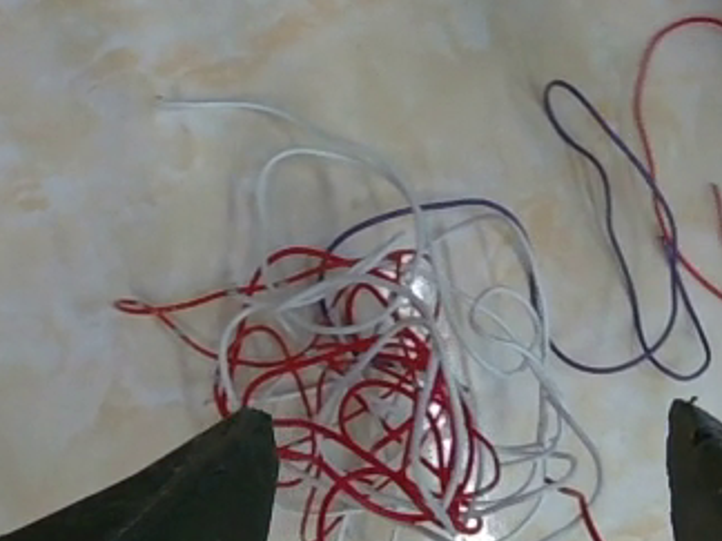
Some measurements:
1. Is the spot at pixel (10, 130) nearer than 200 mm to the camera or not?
nope
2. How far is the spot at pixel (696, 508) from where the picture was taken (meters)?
0.121
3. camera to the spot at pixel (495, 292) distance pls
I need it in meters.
0.282
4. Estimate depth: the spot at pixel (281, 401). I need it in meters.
0.258
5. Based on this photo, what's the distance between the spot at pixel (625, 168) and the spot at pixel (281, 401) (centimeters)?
14.5
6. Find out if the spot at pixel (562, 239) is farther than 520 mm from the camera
nope
